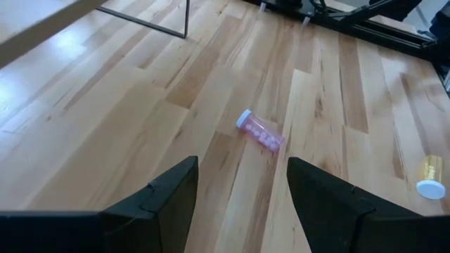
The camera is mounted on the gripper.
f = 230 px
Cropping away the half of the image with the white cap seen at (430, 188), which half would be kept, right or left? Left.
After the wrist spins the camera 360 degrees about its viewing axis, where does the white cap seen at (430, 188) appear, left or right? Right.
